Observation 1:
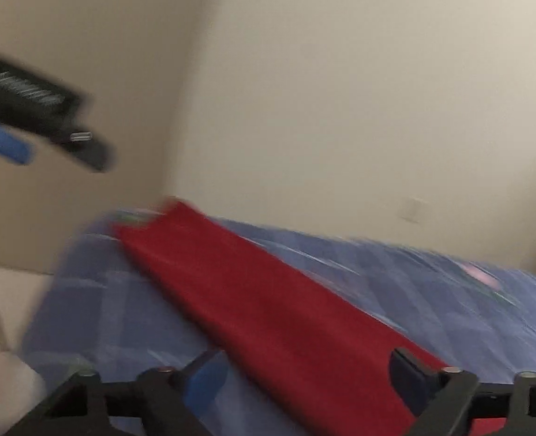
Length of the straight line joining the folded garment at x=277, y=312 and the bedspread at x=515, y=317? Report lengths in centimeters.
30.0 centimeters.
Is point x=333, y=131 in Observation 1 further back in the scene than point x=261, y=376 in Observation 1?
Yep.
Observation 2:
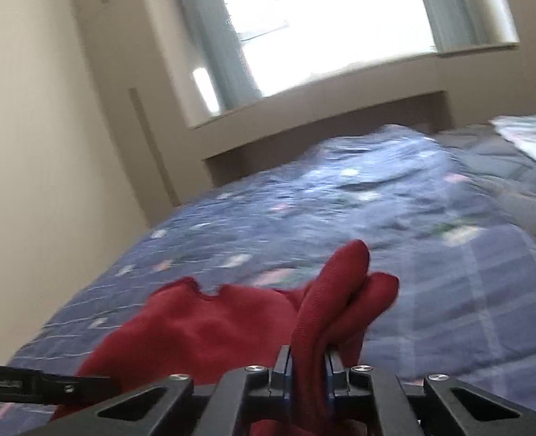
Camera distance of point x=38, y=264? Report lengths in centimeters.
138.4 centimeters.
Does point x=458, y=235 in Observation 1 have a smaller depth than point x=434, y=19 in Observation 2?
Yep.
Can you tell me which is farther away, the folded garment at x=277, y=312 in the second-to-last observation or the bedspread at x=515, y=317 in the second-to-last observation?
The bedspread.
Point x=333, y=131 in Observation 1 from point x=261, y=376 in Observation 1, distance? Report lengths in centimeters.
98.5 centimeters.
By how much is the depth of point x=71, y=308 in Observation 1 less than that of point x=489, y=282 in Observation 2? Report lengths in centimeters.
6.7 centimeters.
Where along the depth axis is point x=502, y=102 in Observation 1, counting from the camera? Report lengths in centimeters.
106.3 centimeters.
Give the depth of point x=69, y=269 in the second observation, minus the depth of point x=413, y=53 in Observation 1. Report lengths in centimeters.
57.9 centimeters.
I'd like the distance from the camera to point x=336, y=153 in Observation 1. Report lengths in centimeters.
110.7 centimeters.
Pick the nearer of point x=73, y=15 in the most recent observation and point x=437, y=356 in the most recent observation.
Point x=437, y=356 in the most recent observation.
